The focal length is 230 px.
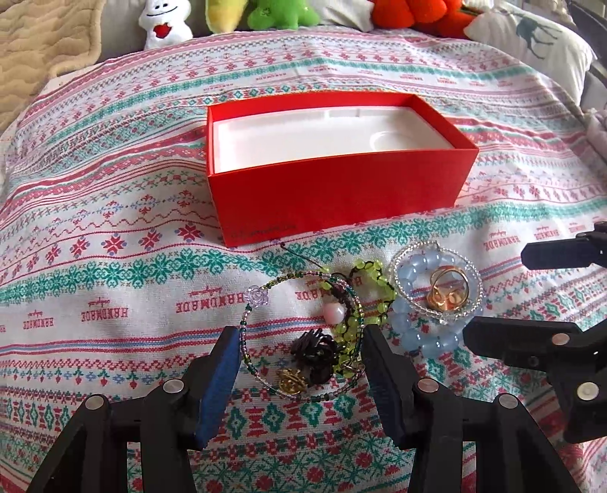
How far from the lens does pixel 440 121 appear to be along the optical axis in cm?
18.9

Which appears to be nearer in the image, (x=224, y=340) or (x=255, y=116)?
(x=224, y=340)

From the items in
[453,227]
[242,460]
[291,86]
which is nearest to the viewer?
[242,460]

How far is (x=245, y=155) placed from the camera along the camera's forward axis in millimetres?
174

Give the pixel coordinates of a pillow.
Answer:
[531,34]

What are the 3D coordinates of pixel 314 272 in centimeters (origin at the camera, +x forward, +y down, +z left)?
(16.7, 1.0, -0.6)

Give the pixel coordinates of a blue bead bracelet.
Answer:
[417,330]

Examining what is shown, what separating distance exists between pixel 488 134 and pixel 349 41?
28.0 centimetres

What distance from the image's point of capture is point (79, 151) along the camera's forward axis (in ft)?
0.769

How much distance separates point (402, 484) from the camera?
91mm

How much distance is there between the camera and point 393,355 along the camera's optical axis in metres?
0.091

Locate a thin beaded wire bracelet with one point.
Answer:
[266,295]

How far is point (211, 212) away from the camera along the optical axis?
189 mm

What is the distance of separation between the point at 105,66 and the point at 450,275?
1.921ft

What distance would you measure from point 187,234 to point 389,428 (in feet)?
0.509

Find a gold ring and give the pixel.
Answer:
(447, 292)

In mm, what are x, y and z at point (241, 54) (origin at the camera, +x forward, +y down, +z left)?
(338, -308, 96)

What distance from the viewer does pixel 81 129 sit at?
9.70 inches

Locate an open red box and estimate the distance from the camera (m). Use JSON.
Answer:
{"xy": [342, 189], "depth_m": 0.161}

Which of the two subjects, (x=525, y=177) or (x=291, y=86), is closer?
(x=525, y=177)

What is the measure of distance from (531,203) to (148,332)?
334 mm

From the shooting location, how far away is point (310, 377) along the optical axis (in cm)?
12.8
